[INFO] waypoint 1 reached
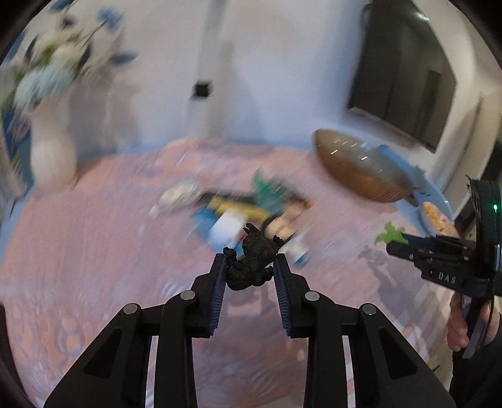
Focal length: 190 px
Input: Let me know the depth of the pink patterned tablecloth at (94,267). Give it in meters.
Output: 0.153
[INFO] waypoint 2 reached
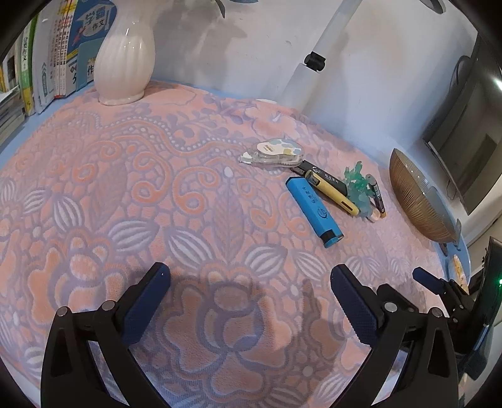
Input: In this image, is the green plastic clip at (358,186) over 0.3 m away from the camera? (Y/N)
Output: N
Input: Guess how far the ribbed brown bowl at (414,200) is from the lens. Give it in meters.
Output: 0.256
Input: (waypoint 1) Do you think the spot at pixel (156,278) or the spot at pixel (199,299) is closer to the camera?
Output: spot at pixel (199,299)
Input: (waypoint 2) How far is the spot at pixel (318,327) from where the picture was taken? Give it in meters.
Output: 0.116
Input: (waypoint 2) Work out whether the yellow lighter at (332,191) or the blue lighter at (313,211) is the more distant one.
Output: yellow lighter
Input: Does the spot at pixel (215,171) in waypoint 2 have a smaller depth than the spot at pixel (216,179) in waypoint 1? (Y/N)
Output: Y
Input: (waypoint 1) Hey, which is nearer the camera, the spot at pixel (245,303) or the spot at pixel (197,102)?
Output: spot at pixel (245,303)
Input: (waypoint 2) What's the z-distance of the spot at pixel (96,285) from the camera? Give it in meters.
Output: 0.081
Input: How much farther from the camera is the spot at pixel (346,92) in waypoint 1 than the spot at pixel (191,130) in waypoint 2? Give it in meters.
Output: 0.256
